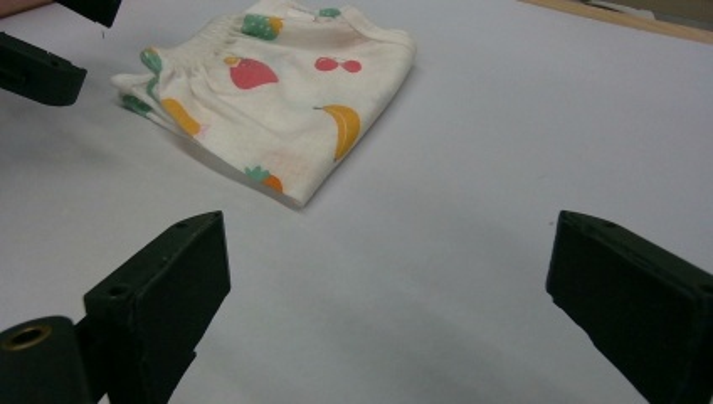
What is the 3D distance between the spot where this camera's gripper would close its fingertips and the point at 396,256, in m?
0.04

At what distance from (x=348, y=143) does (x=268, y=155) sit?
41 millimetres

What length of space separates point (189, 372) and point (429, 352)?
0.266ft

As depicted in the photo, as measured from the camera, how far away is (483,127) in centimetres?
21.0

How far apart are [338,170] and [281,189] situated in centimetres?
3.3

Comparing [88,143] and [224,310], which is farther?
[88,143]

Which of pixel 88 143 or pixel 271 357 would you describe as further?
pixel 88 143

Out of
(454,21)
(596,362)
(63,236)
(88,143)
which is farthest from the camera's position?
(454,21)

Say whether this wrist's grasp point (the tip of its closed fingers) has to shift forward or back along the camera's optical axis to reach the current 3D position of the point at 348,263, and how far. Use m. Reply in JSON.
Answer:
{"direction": "forward", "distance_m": 0.037}

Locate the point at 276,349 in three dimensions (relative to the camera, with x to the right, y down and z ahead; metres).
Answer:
(-0.027, 0.051, 0.126)

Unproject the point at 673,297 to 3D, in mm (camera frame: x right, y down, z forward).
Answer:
(54, 16, 62)

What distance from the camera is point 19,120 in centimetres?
21.1

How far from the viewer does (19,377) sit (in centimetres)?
4.8

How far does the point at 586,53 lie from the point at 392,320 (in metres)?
0.26

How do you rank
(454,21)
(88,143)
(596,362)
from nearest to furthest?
1. (596,362)
2. (88,143)
3. (454,21)

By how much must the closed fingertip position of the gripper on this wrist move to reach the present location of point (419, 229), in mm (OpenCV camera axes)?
(19, 6, 48)

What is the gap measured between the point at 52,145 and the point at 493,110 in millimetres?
251

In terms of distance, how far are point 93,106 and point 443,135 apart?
21.0 centimetres

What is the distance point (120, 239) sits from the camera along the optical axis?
6.13 inches

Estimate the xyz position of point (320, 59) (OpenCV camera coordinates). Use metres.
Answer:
(-0.023, -0.090, 0.231)

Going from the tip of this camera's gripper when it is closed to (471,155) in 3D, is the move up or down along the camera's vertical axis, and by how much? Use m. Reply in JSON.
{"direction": "up", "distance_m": 0.031}

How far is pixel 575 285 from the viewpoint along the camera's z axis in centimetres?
8.3

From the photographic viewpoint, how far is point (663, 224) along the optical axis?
0.536 feet

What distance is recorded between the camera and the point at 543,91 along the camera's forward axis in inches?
9.27

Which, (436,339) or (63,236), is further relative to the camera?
(63,236)

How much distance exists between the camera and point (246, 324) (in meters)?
0.13

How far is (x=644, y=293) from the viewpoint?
0.07 meters
